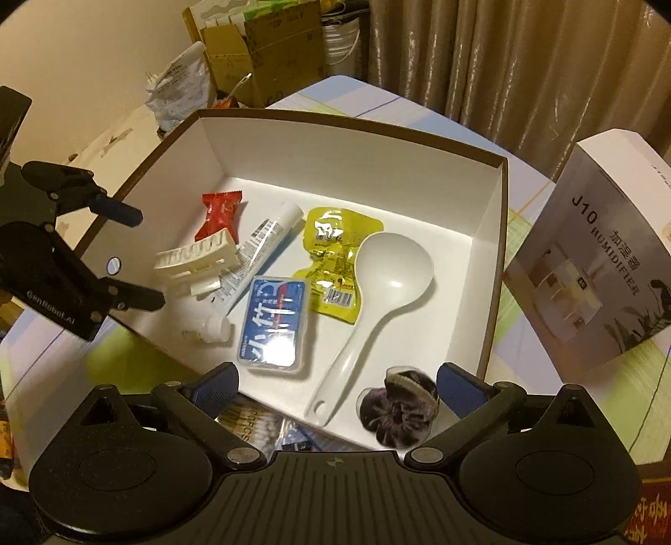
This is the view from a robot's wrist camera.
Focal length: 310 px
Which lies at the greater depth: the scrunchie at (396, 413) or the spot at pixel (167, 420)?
the scrunchie at (396, 413)
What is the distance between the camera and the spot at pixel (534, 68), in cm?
79.4cm
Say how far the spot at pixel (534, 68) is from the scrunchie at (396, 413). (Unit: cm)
132.8cm
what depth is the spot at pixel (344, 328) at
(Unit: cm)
29.0cm
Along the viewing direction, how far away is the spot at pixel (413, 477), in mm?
51mm
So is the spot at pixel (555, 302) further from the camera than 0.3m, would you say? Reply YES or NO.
NO
